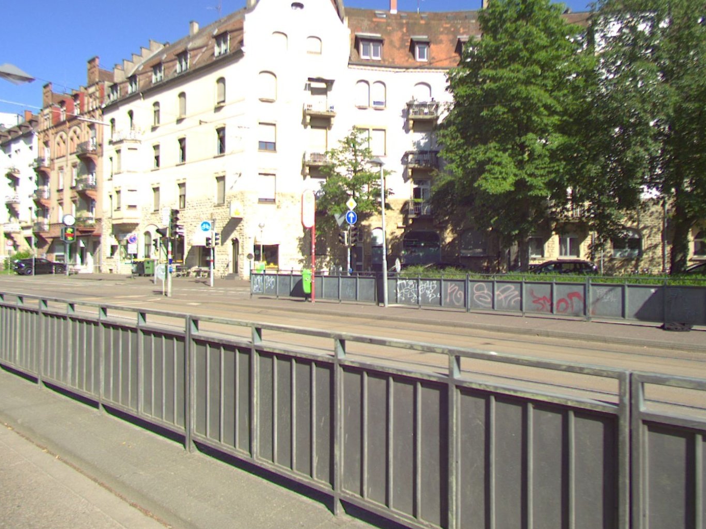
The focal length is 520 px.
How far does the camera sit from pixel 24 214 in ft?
201

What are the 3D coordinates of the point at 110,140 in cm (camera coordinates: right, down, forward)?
(-2252, -1121, 4754)

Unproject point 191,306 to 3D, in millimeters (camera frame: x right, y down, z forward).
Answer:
(-5258, 1320, 16884)

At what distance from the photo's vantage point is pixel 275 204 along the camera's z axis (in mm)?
35436

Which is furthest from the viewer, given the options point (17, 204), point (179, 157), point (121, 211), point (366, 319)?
point (17, 204)

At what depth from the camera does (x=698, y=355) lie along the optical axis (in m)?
8.12

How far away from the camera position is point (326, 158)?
118 ft

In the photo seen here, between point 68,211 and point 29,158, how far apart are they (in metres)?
14.0

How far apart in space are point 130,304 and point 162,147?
26.9m

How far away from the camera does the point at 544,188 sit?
20.1 meters

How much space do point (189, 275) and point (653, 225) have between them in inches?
1289

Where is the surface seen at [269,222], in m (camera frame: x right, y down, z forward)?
(-5.75, -2.77, 35.28)

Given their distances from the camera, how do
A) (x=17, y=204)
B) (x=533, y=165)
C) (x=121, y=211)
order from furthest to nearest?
(x=17, y=204) → (x=121, y=211) → (x=533, y=165)

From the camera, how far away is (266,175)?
115 feet

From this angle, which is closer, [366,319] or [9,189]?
[366,319]

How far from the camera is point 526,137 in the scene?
20.9 metres

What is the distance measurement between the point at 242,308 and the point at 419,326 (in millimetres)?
6354

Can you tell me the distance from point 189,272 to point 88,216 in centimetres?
1856

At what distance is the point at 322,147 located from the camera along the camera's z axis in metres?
36.6

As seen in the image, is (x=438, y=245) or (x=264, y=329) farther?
(x=438, y=245)

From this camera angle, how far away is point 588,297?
11.1m

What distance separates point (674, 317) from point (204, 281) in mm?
30879

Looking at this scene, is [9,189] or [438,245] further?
[9,189]
